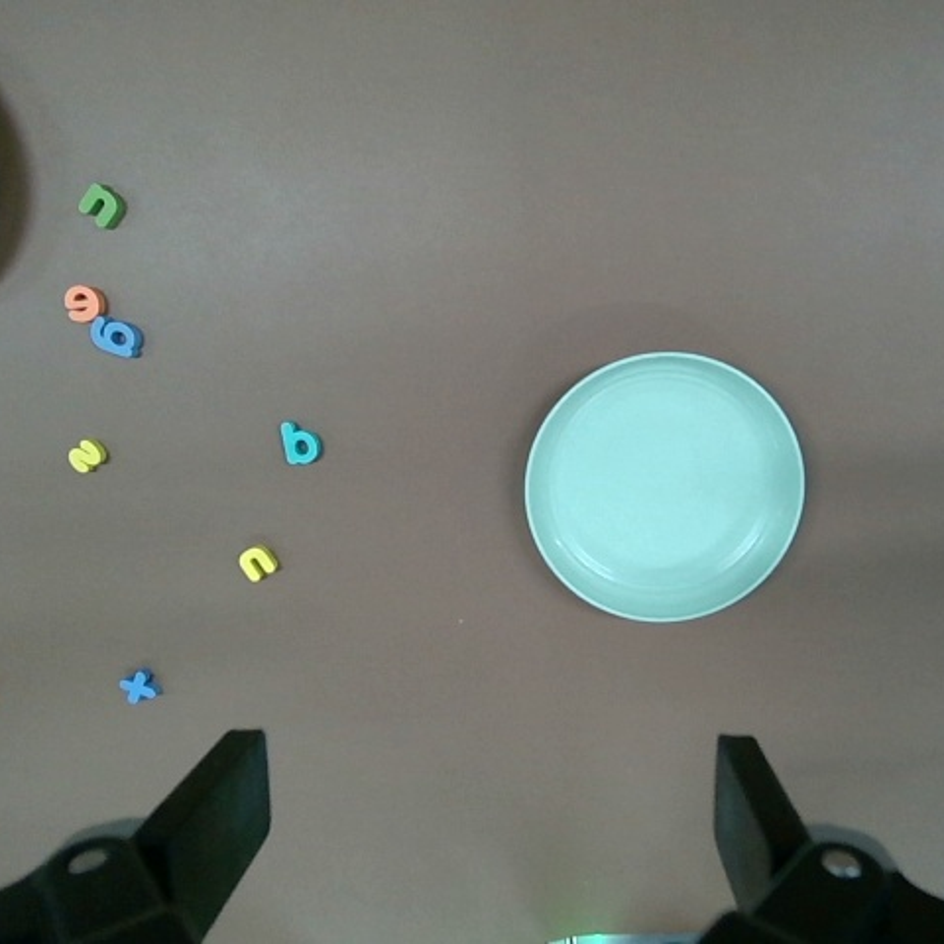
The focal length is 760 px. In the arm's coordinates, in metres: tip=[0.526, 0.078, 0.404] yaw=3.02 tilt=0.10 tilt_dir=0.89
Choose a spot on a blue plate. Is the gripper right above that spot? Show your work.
Blue plate: at (665, 467)
Spot straight below the gripper: (557, 450)
Offset right in the image ≈ 0.079 m
Offset up in the image ≈ -0.013 m
Image right, in the arm's axes = (cos(yaw), sin(yaw)) = (cos(3.02), sin(3.02)) = (-0.993, 0.121)
Image up, in the arm's axes = (-sin(yaw), cos(yaw)) = (-0.121, -0.993)
Move = offset right · image right + offset up · image up = 0.079 · (-0.993, 0.121) + (-0.013) · (-0.121, -0.993) = (-0.077, 0.022) m
Goal = tip + move = (0.526, 0.078) + (-0.077, 0.022) = (0.449, 0.100) m
Distance to move = √((-0.077)² + 0.022²) = 0.080 m
Lined up (within 0.02 m)? 0.080 ≥ 0.02, so no
